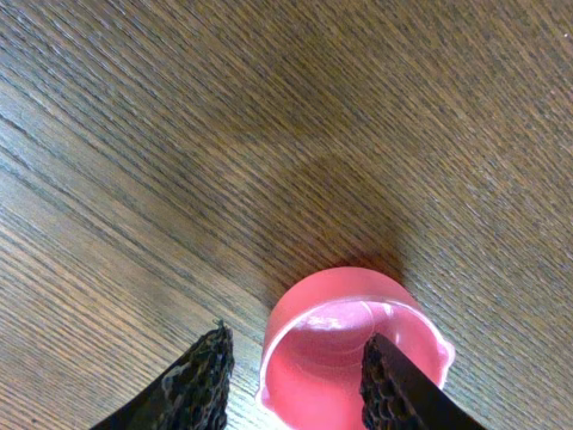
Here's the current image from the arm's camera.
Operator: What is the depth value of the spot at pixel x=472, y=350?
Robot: Around 4.7 inches.
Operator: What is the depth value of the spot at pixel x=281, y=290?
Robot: Around 4.4 inches.
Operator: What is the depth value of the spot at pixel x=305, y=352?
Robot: Around 4.4 inches.
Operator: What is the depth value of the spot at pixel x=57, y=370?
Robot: Around 4.7 inches.
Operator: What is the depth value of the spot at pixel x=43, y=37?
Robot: Around 3.7 inches.
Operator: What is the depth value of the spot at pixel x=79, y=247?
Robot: Around 4.3 inches.
